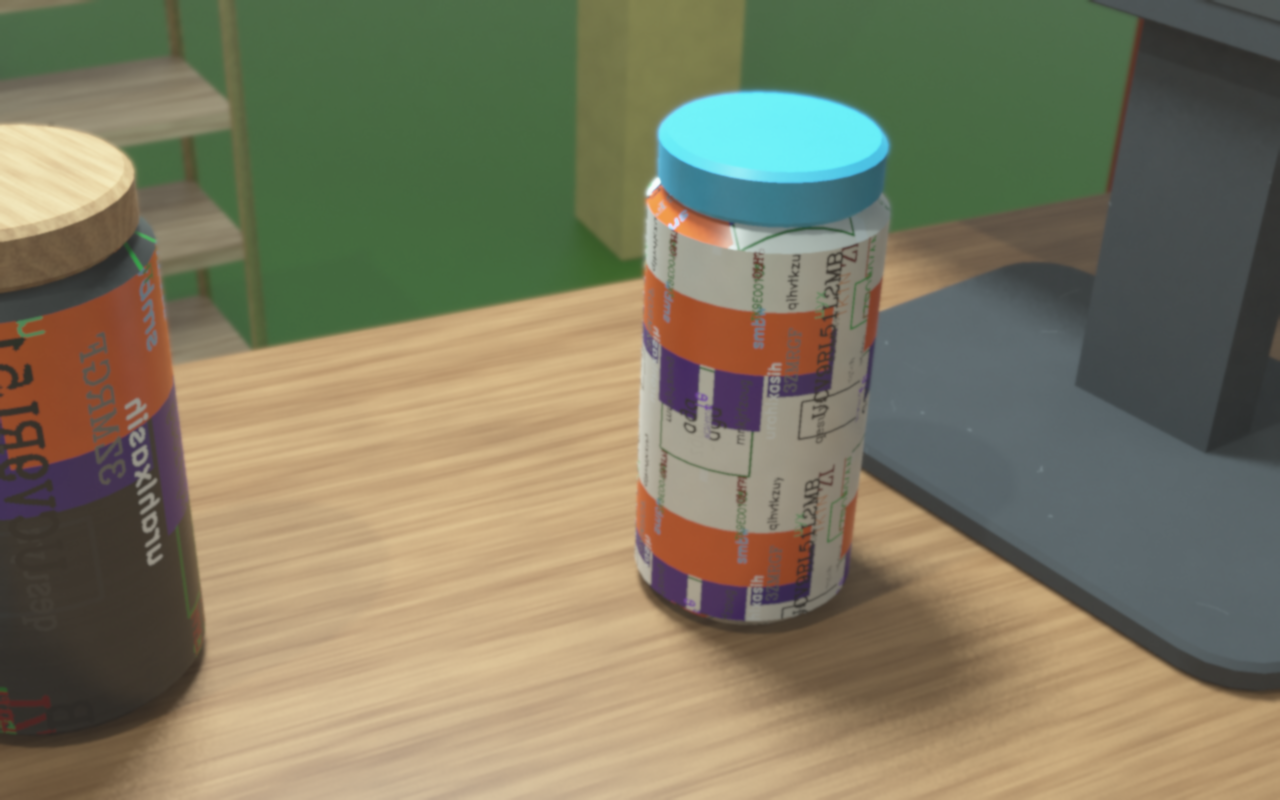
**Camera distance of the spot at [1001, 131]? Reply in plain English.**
It's 330.4 cm away.

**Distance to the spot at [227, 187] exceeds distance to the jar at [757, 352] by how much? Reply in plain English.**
Looks like 252.3 cm.

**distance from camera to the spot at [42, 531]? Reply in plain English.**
About 39.1 cm from the camera.

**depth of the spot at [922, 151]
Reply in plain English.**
Depth: 319.8 cm.

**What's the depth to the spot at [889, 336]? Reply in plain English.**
61.1 cm or so.

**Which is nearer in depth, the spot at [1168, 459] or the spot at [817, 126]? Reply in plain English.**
The spot at [817, 126] is closer to the camera.

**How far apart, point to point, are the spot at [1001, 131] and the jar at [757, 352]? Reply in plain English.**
That's roughly 300.8 cm.

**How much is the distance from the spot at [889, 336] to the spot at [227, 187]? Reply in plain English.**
They're about 250.4 cm apart.

